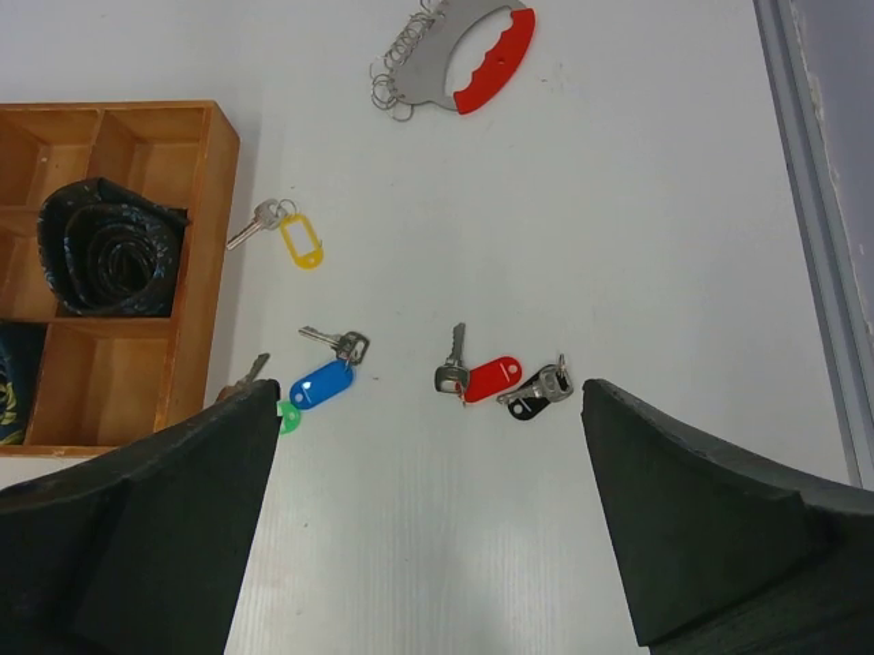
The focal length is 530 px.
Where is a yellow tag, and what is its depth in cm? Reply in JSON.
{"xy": [310, 258], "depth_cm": 40.3}
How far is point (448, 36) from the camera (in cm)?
45.2
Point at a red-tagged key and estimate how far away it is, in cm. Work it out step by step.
Position in the image: (496, 375)
Edges: (468, 388), (521, 366)
Size in the image = √((521 - 468)² + (388 - 366)²) = 57 px
True size ≈ 4.0 cm
Distance from the camera = focal length · true size / size in the image = 530 · 4.0 / 57 = 37.2 cm
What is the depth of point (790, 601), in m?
0.06
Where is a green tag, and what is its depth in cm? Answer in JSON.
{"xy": [292, 419], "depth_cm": 37.0}
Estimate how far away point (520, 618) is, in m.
0.33
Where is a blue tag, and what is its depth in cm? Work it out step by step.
Position in the image: (335, 375)
Edges: (291, 402), (351, 368)
Size in the image = √((351 - 291)² + (402 - 368)²) = 69 px
True size ≈ 4.8 cm
Distance from the camera = focal length · true size / size in the image = 530 · 4.8 / 69 = 36.9 cm
